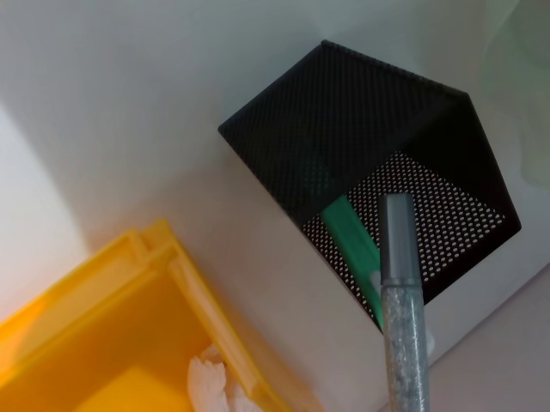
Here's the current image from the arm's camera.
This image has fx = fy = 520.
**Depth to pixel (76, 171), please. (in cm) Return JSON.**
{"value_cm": 24.8}

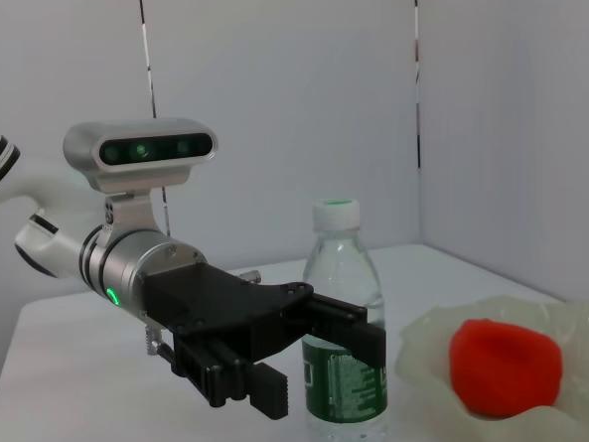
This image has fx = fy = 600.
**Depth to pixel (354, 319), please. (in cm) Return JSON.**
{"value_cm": 32.6}

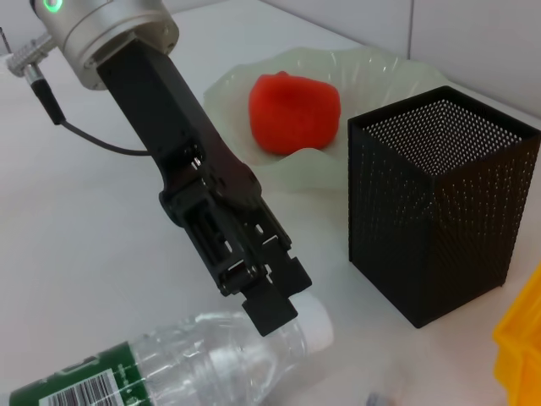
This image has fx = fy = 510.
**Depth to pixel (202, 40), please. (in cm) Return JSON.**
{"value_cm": 74.3}

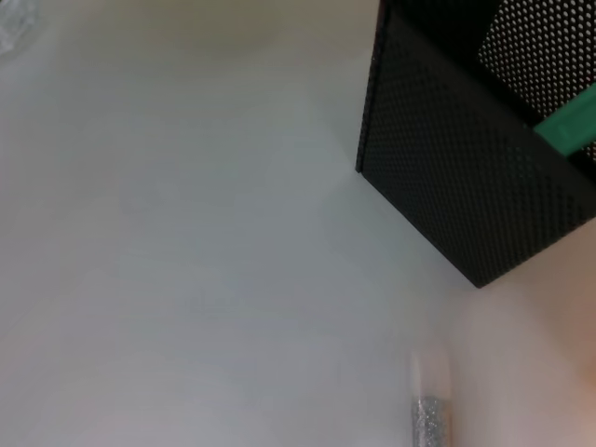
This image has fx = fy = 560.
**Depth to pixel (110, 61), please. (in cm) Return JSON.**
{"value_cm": 26.0}

